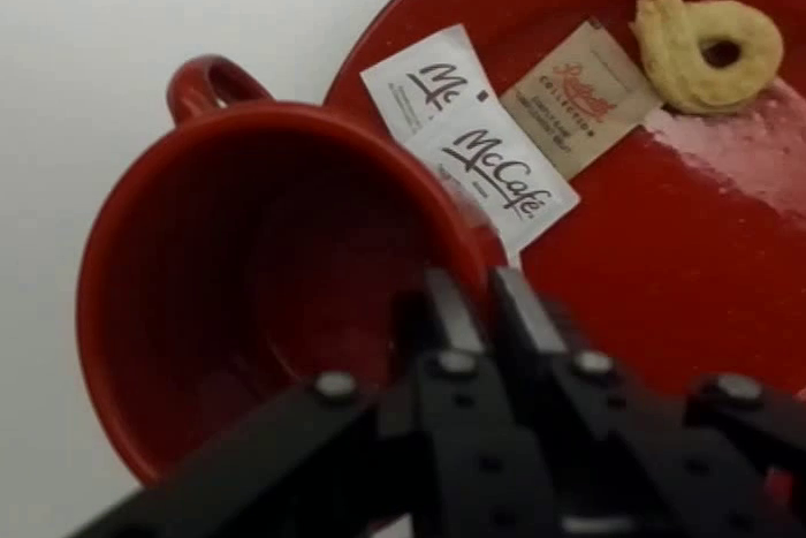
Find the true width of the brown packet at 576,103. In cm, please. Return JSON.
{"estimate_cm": 4.6}
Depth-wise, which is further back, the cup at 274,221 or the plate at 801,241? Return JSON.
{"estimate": "plate"}
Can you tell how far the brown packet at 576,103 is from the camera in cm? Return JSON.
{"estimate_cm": 32.1}
